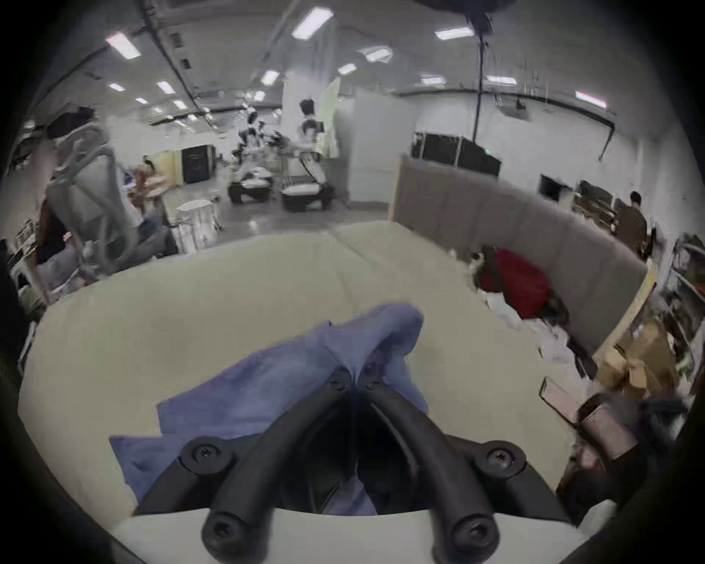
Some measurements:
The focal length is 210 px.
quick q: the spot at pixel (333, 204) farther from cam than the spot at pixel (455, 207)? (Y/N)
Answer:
Y
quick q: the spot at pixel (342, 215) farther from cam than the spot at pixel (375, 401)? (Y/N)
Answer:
Y
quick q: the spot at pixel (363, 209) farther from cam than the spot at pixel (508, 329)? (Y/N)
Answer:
Y
